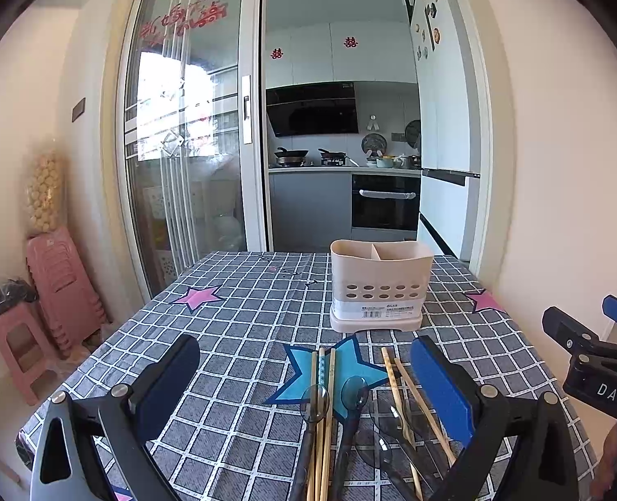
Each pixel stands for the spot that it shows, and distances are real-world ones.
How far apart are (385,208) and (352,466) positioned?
202.3 centimetres

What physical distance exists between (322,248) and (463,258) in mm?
1609

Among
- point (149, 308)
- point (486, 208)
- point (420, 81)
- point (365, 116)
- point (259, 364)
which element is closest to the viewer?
point (259, 364)

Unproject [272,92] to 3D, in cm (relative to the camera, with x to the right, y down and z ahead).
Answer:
(-34.6, -155.1, 210.9)

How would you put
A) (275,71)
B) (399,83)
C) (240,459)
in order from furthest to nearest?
(275,71)
(399,83)
(240,459)

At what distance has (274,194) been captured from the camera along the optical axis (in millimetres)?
2213

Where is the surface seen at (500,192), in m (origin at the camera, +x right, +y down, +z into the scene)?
(0.476, -0.152, 0.485)

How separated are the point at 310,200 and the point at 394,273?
187.1cm

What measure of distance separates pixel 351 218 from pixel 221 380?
1.946 metres

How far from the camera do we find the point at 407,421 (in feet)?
0.711

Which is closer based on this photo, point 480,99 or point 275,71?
point 480,99

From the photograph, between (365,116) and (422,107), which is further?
(365,116)

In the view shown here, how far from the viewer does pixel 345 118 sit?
2.248 meters

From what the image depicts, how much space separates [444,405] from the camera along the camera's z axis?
0.069 m

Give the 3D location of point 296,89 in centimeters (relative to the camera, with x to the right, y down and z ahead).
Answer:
(-10.5, -152.0, 203.6)

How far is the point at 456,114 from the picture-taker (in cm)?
66.4

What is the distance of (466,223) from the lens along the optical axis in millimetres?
671

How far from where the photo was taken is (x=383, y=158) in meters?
2.009

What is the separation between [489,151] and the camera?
47.2 cm

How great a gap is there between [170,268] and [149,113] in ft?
2.186

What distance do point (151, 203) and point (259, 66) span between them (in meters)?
0.671

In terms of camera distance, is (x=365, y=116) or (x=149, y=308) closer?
(x=149, y=308)

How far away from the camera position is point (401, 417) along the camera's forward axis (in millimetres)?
222
